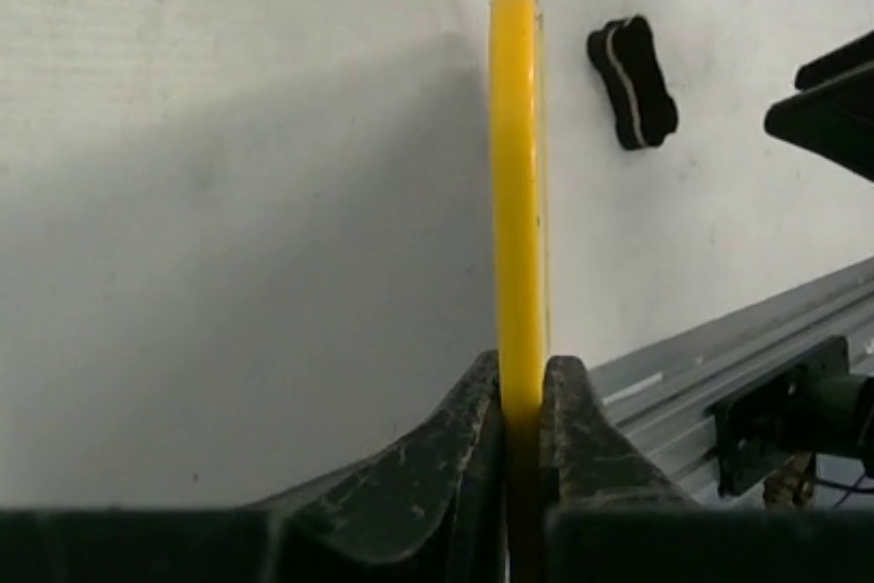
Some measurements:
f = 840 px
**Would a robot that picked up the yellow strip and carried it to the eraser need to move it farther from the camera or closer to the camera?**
farther

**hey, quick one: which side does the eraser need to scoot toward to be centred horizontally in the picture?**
left

